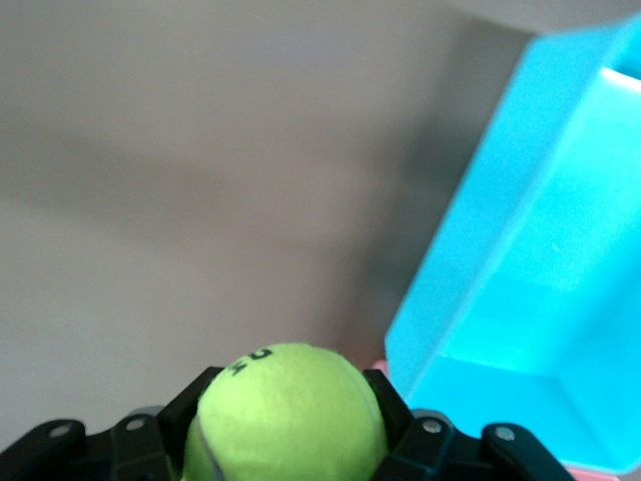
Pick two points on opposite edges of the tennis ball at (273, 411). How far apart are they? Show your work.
Real size: about 5.5 cm
Endpoints: (196, 411), (380, 411)
Size in pixels = 380 - 196 = 184 px
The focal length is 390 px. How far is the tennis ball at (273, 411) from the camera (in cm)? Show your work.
Distance = focal length * real size / size in pixels = 390 * 5.5 / 184 = 11.7 cm
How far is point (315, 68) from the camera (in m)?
0.270
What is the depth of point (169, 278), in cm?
34.9
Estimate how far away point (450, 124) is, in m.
0.292
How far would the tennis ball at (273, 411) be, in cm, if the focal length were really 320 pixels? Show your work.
Distance = focal length * real size / size in pixels = 320 * 5.5 / 184 = 9.6 cm
